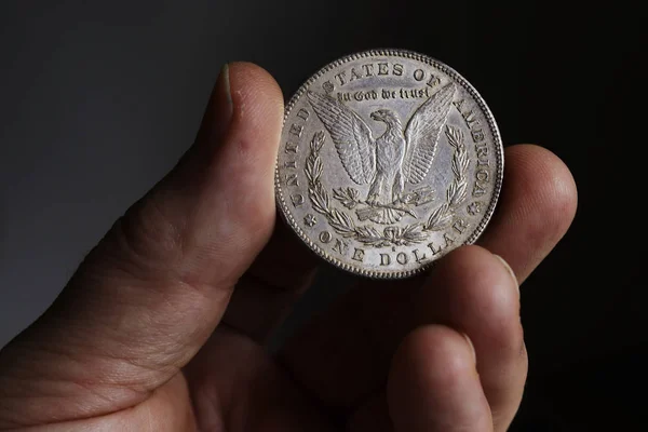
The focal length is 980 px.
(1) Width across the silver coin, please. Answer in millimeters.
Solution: 38
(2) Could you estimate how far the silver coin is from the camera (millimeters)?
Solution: 163
